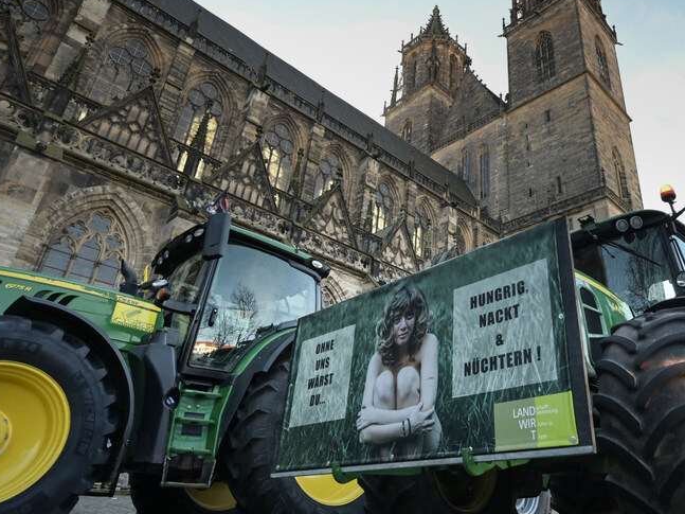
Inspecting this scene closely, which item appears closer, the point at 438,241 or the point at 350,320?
the point at 350,320

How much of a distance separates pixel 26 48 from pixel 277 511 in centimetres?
1436

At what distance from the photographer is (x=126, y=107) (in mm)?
12208

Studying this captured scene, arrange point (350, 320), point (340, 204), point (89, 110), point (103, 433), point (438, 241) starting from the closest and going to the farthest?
point (103, 433)
point (350, 320)
point (89, 110)
point (340, 204)
point (438, 241)

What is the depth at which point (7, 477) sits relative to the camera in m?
2.37

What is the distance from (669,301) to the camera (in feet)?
9.08

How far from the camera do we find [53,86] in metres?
11.7

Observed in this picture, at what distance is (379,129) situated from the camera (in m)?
27.9

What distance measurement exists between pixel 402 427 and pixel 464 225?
73.1 ft

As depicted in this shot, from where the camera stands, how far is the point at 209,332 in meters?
3.94

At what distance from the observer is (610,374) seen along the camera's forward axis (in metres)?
2.26

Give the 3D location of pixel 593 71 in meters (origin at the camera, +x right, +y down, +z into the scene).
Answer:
(13.16, -9.87, 26.68)

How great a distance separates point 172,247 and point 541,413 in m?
3.75

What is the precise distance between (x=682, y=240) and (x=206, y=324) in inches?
147

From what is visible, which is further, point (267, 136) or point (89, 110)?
point (267, 136)

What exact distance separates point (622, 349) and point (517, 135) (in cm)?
2789

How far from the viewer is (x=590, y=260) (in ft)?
12.7

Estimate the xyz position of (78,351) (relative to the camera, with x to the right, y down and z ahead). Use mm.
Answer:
(-1539, 550, 2670)

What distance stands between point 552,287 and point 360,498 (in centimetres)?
272

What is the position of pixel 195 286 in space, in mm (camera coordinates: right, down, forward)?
(-1272, 254, 4023)

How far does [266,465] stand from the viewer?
337 cm

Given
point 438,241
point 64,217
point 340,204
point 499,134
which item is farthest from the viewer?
point 499,134

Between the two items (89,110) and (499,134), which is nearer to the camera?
(89,110)
